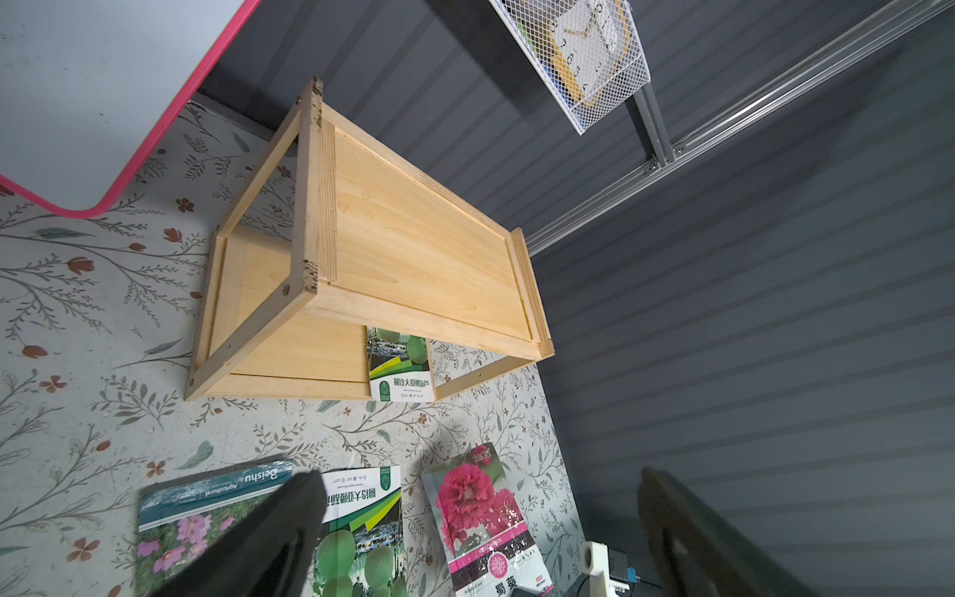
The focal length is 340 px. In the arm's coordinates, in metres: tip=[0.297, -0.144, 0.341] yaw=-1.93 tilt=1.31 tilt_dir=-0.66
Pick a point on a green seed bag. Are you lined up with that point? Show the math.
Green seed bag: pixel (400, 366)
Going straight down, the gripper lands at: (173, 560)
Offset right in the picture ~ 0.161 m
Offset up in the picture ~ 0.214 m
Picture right, in the arm's axes = (cos(yaw), sin(yaw)) = (cos(-1.93), sin(-1.93)) = (-0.352, -0.936)
Picture up, in the arm's axes = (-sin(yaw), cos(yaw)) = (0.936, -0.352)
Move = offset right * picture right + offset up * picture up = 0.161 * (-0.352, -0.936) + 0.214 * (0.936, -0.352) = (0.144, -0.226) m
Goal = tip + move = (0.297, -0.144) + (0.144, -0.226) = (0.441, -0.370) m
Length of the move = sqrt(0.144**2 + (-0.226)**2) = 0.268 m
Lined up (within 0.02 m)? 0.268 >= 0.02, so no
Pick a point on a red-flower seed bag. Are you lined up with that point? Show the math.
Red-flower seed bag: pixel (480, 517)
Going straight down, the gripper lands at: (173, 560)
Offset right in the picture ~ 0.295 m
Offset up in the picture ~ 0.054 m
Picture right, in the arm's axes = (cos(yaw), sin(yaw)) = (cos(-1.93), sin(-1.93)) = (-0.352, -0.936)
Picture up, in the arm's axes = (-sin(yaw), cos(yaw)) = (0.936, -0.352)
Move = offset right * picture right + offset up * picture up = 0.295 * (-0.352, -0.936) + 0.054 * (0.936, -0.352) = (-0.053, -0.295) m
Goal = tip + move = (0.297, -0.144) + (-0.053, -0.295) = (0.244, -0.439) m
Length of the move = sqrt((-0.053)**2 + (-0.295)**2) = 0.300 m
Lined up (within 0.02 m)? 0.300 >= 0.02, so no
